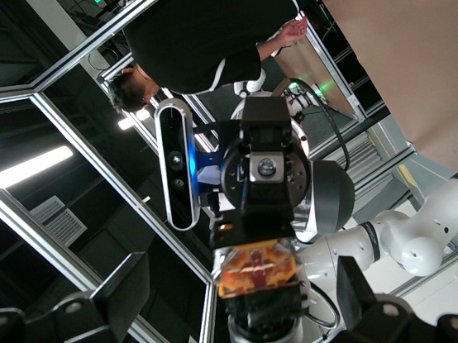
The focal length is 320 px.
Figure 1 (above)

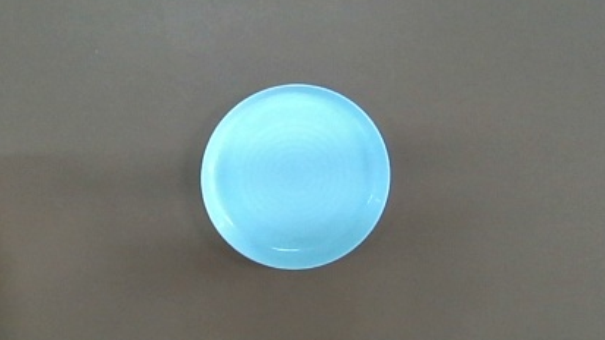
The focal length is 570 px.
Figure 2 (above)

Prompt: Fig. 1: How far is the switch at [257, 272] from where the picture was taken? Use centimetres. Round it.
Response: 20

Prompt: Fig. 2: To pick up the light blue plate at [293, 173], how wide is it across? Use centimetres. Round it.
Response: 18

